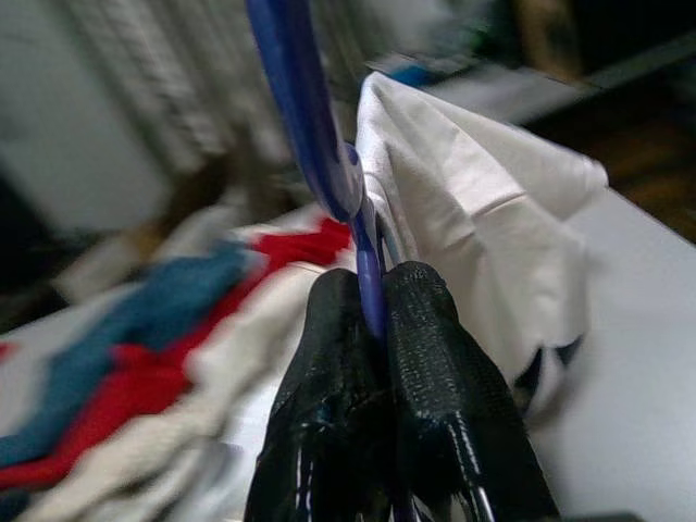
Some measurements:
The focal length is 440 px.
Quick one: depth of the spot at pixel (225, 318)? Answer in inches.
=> About 18.9 in.
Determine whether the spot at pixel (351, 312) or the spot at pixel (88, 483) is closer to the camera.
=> The spot at pixel (351, 312).
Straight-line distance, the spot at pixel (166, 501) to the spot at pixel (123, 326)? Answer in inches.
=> About 8.0 in.
